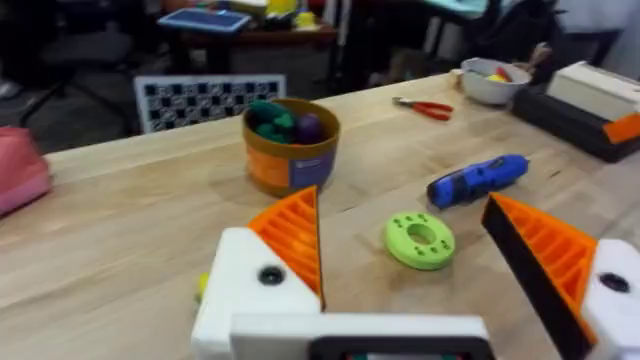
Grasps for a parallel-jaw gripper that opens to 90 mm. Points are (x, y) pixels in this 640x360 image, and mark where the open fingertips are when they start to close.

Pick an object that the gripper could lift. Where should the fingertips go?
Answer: [[386, 256], [455, 258]]

